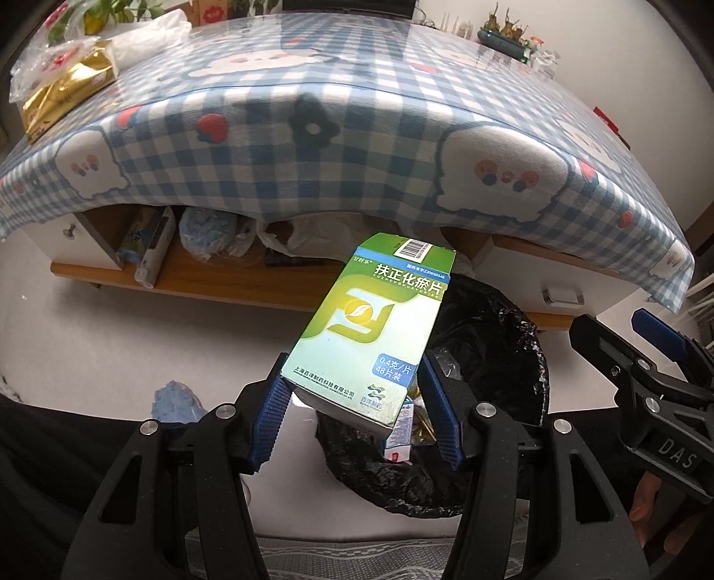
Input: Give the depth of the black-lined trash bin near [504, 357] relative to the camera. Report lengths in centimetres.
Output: Its depth is about 32.2 cm.
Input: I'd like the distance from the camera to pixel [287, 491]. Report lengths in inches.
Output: It's roughly 15.5 in from the lens.
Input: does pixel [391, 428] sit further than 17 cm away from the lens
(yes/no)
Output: No.
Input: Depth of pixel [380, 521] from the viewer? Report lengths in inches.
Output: Depth: 15.4 in.
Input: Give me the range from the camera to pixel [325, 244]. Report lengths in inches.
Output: Depth: 14.2 in.
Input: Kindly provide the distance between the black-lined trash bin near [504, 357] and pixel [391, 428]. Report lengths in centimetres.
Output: The distance is about 30.4 cm.
